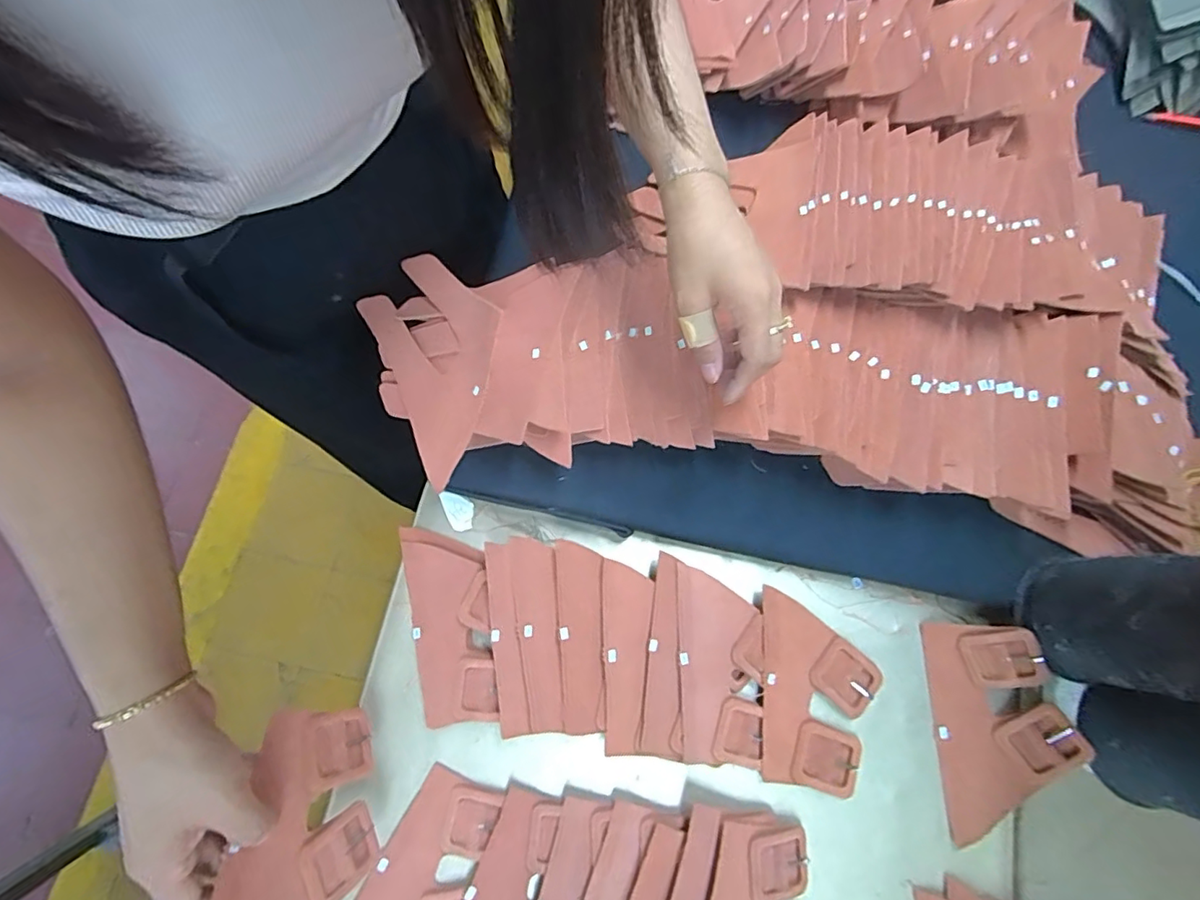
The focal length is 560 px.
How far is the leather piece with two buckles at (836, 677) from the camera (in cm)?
45.2
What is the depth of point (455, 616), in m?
0.45
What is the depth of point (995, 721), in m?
0.43
